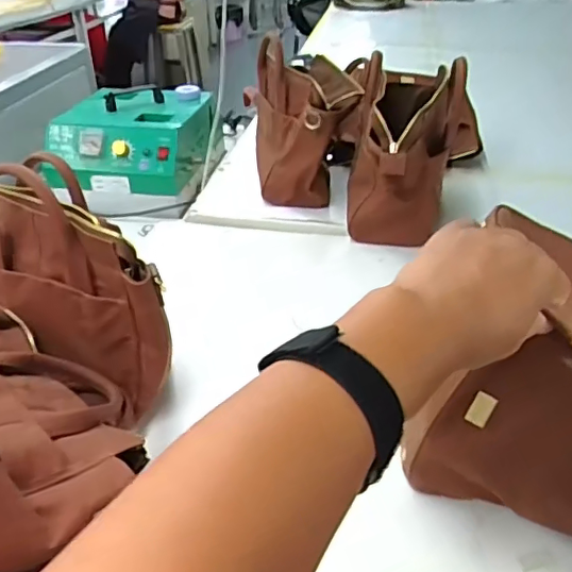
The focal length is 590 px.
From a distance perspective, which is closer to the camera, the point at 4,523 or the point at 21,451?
the point at 4,523

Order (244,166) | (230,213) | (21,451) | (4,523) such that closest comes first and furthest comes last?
(4,523)
(21,451)
(230,213)
(244,166)

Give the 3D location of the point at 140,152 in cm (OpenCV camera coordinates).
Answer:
(-30.6, -28.1, 124.8)

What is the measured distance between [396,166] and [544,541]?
0.48m

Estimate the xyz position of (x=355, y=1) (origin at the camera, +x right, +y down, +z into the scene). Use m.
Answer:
(0.308, -1.259, 2.623)

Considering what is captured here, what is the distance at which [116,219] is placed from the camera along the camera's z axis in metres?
1.25

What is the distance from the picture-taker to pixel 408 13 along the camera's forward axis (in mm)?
2505

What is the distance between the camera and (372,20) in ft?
8.32

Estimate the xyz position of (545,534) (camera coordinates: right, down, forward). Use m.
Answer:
(0.217, 0.207, 0.493)

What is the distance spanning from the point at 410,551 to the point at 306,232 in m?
0.54

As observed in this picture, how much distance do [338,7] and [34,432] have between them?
2661 mm

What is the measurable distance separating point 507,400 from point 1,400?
39.4 centimetres

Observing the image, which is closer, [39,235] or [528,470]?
[528,470]

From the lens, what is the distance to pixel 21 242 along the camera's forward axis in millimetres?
591

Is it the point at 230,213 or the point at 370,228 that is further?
the point at 230,213

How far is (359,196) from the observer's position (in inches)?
35.09

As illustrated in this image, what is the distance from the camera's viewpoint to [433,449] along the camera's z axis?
493 millimetres

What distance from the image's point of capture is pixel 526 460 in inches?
18.01

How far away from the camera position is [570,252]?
485 mm

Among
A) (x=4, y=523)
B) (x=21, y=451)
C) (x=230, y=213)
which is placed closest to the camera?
(x=4, y=523)

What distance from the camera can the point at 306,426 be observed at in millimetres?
235

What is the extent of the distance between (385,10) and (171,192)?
1766mm

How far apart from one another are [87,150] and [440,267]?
107.5 centimetres
